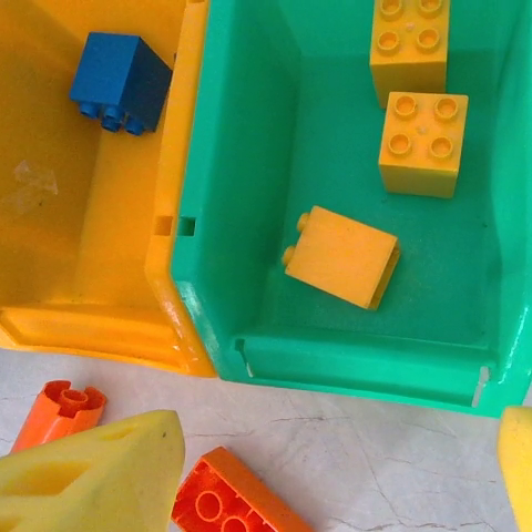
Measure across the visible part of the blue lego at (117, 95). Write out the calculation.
Actual span ~ 5.1 cm
Edges: (107, 128), (136, 35)
Span in pixels = sqrt((136 - 107)**2 + (128 - 35)**2) = 97 px
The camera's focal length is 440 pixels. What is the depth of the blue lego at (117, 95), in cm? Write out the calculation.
Distance from the camera = focal length * actual span / span in pixels = 440 * 5.1 / 97 = 23.1 cm
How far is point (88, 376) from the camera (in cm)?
24.1
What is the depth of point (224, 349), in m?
0.170
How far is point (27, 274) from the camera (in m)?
0.214
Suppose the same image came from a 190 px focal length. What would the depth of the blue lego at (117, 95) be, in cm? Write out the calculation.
Distance from the camera = focal length * actual span / span in pixels = 190 * 5.1 / 97 = 10.0 cm
